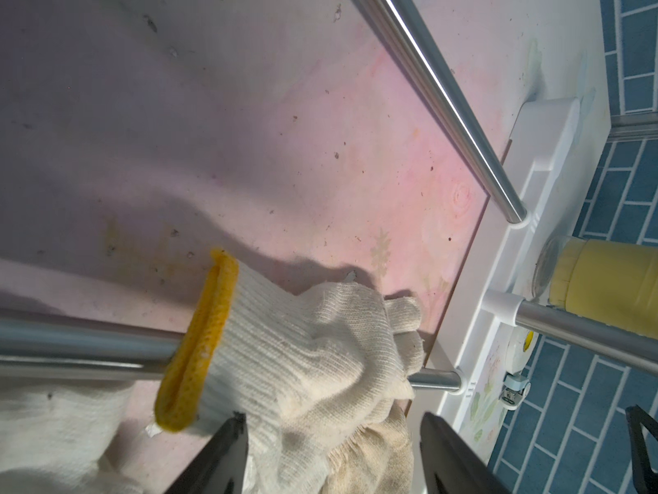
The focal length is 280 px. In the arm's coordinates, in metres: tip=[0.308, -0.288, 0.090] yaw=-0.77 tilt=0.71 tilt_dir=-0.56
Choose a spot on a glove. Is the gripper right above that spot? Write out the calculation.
Glove: at (310, 361)
Where the gripper would land: (289, 375)
Offset right in the image ≈ 0.011 m
Offset up in the image ≈ 0.001 m
Image right, in the arm's axes = (cos(yaw), sin(yaw)) = (cos(-0.77), sin(-0.77)) = (0.718, -0.696)
Image up, in the arm's axes = (-sin(yaw), cos(yaw)) = (0.696, 0.718)
Move = offset right × image right + offset up × image up = 0.011 × (0.718, -0.696) + 0.001 × (0.696, 0.718) = (0.009, -0.007) m
Target = tip + move = (0.308, -0.288) + (0.009, -0.007) = (0.317, -0.295) m
Length of the move = √(0.009² + (-0.007)²) = 0.011 m
Lined up (within 0.02 m)? 0.011 < 0.02, so yes
